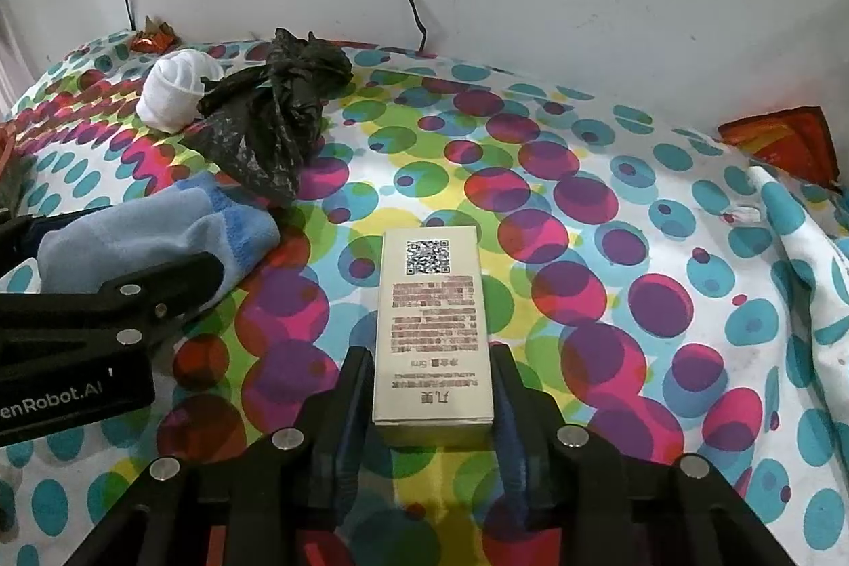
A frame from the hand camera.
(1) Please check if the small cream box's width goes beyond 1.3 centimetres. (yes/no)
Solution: yes
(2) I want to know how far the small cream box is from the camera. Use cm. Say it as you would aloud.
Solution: eleven centimetres
